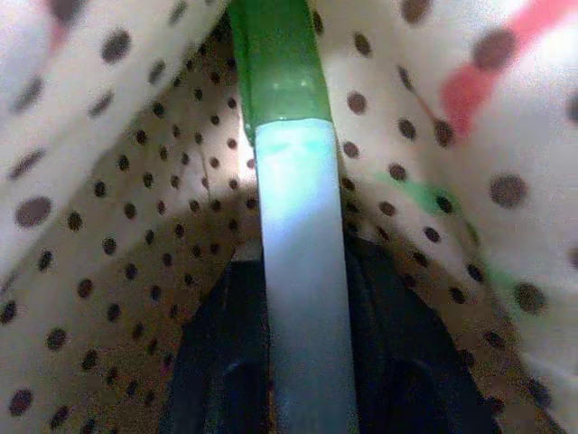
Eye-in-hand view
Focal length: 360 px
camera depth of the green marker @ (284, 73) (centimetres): 7.6
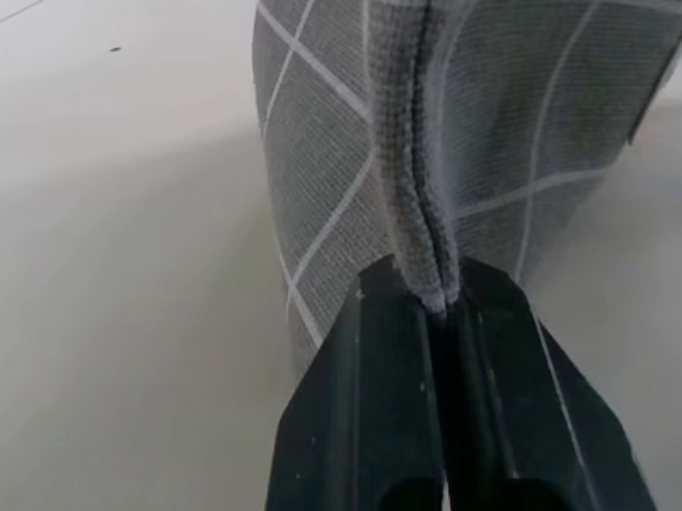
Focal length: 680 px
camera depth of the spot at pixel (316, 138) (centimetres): 12.0
